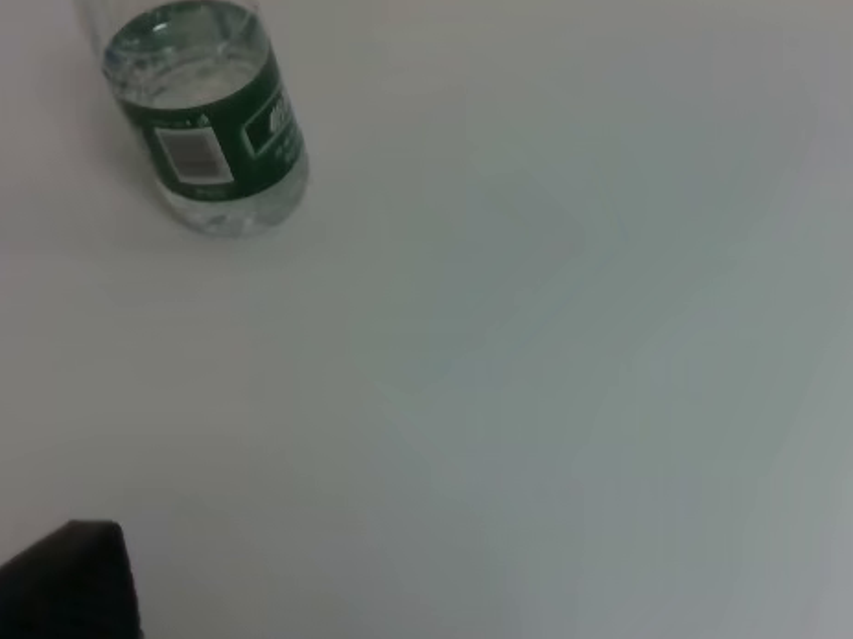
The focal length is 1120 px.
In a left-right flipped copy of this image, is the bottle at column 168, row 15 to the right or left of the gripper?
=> right
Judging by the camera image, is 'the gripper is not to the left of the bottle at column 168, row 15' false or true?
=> true
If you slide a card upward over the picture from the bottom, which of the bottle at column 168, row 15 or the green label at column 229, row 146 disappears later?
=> the bottle
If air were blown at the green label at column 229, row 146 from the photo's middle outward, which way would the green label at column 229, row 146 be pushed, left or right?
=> left
